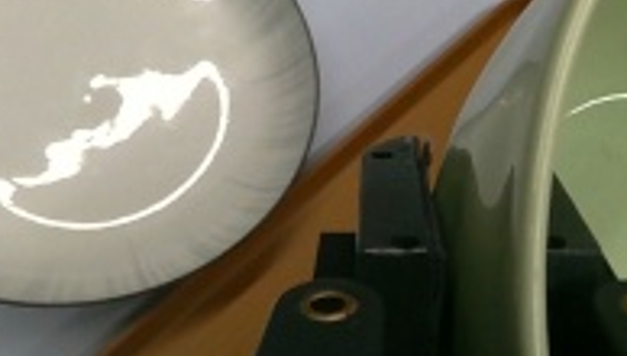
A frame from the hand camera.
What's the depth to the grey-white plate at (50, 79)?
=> About 0.287 m.
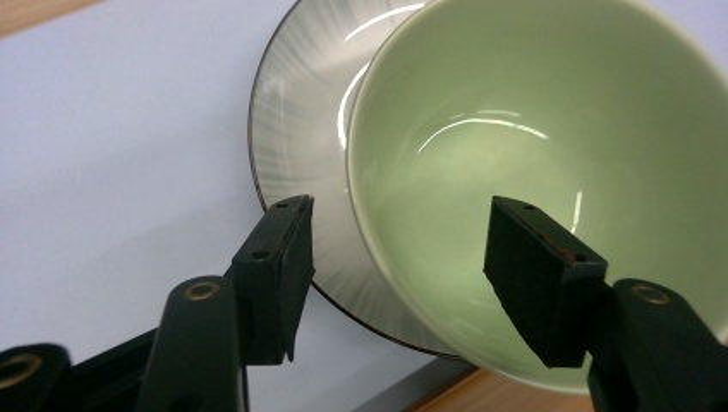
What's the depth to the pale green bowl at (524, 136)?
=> About 0.176 m.
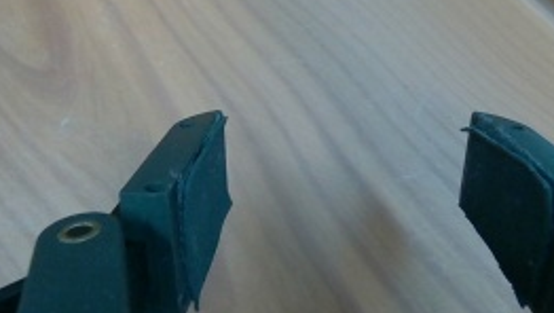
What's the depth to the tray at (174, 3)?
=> About 0.144 m.
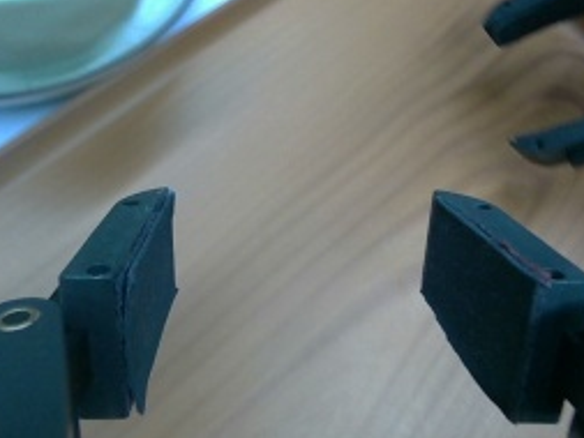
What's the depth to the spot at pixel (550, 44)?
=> About 0.268 m.
